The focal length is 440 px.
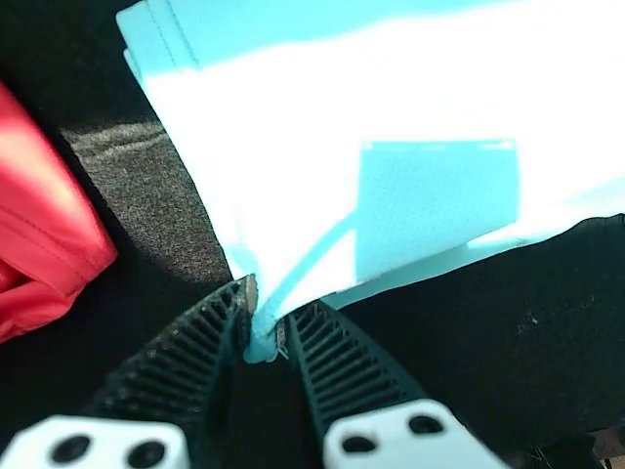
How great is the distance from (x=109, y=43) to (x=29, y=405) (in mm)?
206

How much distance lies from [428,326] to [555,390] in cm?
9.1

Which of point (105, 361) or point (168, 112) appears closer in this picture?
point (168, 112)

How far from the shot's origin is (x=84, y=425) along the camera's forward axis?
0.075 metres

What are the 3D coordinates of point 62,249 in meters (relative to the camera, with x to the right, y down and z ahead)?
(-0.098, 0.009, 0.183)

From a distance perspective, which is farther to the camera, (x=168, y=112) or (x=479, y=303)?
(x=479, y=303)

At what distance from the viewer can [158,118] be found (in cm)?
17.9

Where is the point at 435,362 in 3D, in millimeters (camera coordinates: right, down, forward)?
(73, 74, 243)

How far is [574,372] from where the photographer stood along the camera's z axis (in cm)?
24.7

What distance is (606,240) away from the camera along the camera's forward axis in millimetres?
210

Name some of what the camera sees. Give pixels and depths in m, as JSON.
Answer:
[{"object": "red shirt", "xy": [43, 234], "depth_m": 0.178}]

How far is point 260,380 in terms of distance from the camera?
0.803 feet

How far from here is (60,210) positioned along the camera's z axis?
179 millimetres

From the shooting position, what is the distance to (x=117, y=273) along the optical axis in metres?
0.213

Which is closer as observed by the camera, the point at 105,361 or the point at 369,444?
the point at 369,444

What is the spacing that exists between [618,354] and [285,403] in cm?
18.8

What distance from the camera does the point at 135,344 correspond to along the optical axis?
9.14 inches

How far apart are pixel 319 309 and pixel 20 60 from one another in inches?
5.85
